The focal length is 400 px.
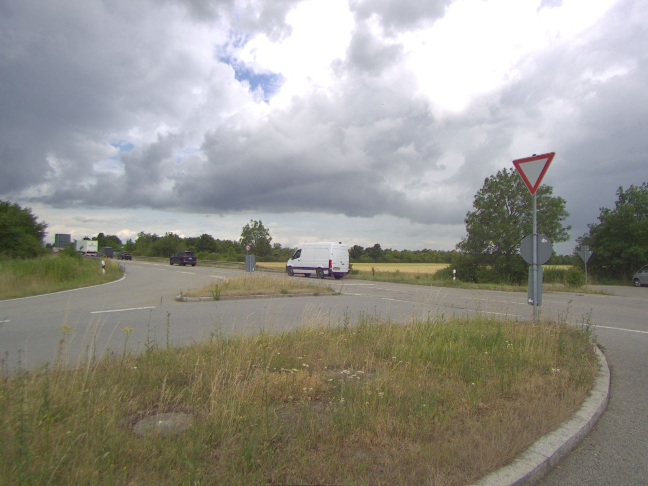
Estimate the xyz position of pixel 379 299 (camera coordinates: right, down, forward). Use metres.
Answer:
(1.71, 1.69, 12.55)

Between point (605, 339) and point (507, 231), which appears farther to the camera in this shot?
point (507, 231)

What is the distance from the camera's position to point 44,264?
61.6 ft

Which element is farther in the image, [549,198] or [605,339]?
[549,198]

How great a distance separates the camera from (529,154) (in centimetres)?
795

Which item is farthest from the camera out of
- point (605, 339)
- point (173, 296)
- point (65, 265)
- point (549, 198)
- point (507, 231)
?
point (507, 231)

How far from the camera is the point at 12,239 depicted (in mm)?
30862

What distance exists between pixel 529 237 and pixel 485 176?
612cm

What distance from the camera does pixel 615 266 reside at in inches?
1582

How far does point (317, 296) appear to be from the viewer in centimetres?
1275

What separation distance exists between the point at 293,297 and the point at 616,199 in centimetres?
4052

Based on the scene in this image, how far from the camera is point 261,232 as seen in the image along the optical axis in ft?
183

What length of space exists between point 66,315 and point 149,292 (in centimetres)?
486

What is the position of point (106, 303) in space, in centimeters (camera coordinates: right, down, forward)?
(-589, 158, 1052)

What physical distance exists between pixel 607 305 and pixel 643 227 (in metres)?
29.5

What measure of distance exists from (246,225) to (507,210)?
117 feet

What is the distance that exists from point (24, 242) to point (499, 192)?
1482 inches

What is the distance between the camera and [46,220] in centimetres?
3552

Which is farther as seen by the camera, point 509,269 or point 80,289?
point 509,269

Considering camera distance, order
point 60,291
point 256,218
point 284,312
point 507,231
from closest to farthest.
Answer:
point 284,312 → point 60,291 → point 507,231 → point 256,218

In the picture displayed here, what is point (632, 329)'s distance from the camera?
28.0ft

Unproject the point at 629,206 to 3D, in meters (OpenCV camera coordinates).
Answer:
(27.70, -3.20, 37.49)

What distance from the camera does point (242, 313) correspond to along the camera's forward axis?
9.17 m
